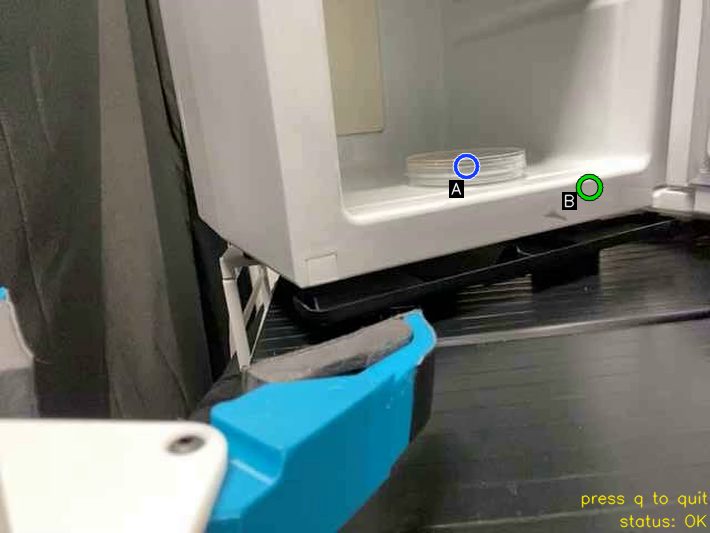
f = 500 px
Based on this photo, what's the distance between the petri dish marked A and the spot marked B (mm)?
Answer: 94 mm
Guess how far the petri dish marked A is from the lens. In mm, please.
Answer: 379 mm
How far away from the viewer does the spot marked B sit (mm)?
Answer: 379 mm
